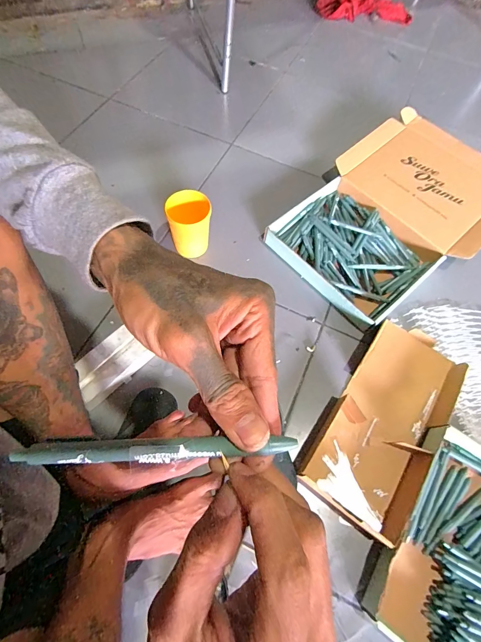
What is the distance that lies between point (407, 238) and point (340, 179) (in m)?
0.211

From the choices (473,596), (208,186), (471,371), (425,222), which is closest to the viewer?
(473,596)

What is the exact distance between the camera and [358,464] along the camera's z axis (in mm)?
564

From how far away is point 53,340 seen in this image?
1.033ft

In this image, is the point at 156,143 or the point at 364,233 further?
the point at 156,143

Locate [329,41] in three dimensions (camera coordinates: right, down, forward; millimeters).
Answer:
(306, -962, 1045)

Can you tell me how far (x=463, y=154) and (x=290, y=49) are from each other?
0.686m

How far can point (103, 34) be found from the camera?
1115 millimetres

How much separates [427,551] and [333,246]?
1.819ft

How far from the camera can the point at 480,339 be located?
0.665 meters

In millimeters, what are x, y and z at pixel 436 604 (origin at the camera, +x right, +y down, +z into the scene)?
(280, 401, 485)

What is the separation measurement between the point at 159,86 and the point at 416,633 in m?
1.343

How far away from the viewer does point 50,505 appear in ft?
1.200

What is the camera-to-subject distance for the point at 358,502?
513 mm

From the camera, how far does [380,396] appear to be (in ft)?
2.001

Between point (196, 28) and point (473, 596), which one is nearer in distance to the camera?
point (473, 596)

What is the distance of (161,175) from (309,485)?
762 millimetres

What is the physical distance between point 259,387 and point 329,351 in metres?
0.503

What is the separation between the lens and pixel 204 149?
829 millimetres

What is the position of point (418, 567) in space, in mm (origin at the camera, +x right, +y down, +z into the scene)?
(269, 369, 509)

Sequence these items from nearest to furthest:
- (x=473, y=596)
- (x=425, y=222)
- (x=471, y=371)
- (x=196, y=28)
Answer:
(x=473, y=596), (x=471, y=371), (x=425, y=222), (x=196, y=28)

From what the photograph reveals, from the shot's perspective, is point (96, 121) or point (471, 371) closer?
point (471, 371)

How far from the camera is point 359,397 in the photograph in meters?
0.605
